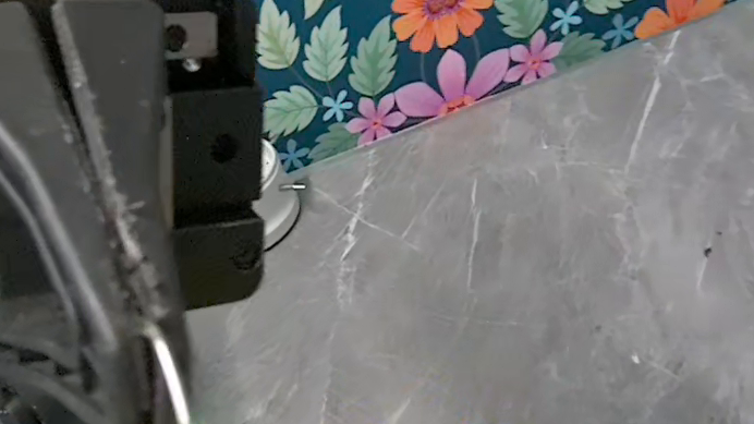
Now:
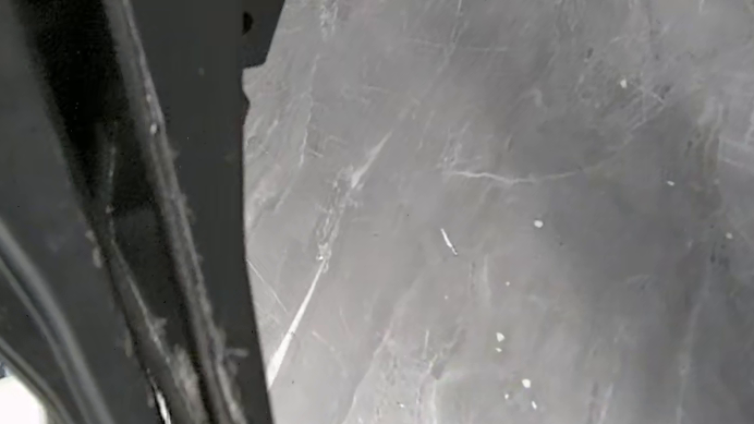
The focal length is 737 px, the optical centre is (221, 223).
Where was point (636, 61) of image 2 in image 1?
[645, 339]
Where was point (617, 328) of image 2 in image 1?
out of view
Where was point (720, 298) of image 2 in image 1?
out of view
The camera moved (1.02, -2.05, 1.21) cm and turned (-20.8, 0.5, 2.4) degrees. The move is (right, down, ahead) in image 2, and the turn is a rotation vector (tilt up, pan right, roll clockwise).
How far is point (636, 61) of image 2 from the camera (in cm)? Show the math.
In image 1: (645, 339)
Lens distortion: small, but non-square pixels can throw off triangulation
Estimated depth ≈ 45.8 cm
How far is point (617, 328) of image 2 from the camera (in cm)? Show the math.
In image 1: out of view, so can't triangulate
Estimated depth ≈ 39.1 cm
